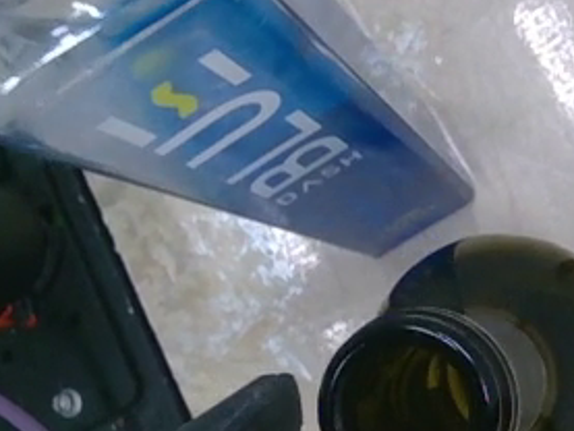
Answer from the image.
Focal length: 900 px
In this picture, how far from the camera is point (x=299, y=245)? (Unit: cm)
44.6 centimetres
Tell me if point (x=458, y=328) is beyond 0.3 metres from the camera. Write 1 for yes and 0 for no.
0
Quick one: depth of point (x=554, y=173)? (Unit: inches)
16.0 inches
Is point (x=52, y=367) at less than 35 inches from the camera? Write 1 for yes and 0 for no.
1
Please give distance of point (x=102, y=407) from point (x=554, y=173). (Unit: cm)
24.5 centimetres
